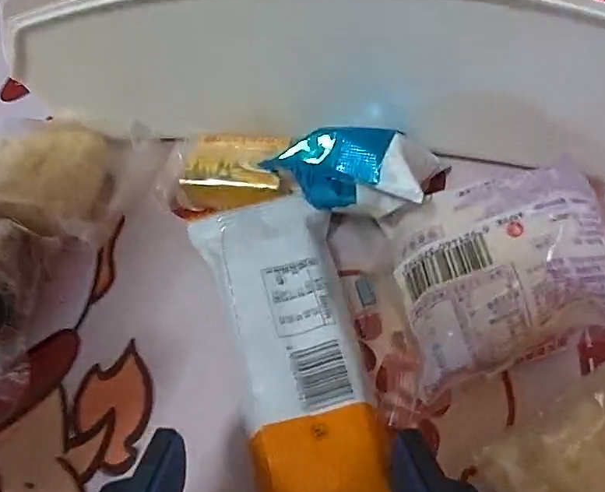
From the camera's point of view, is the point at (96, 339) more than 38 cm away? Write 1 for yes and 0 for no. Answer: 0
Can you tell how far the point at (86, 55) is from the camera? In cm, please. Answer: approx. 17.4 cm
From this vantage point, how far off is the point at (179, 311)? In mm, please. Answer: approx. 170 mm
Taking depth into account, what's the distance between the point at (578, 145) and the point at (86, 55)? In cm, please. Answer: approx. 20.2 cm
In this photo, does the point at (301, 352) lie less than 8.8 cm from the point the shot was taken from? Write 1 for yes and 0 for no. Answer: 0
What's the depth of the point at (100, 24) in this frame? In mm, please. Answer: approx. 158 mm
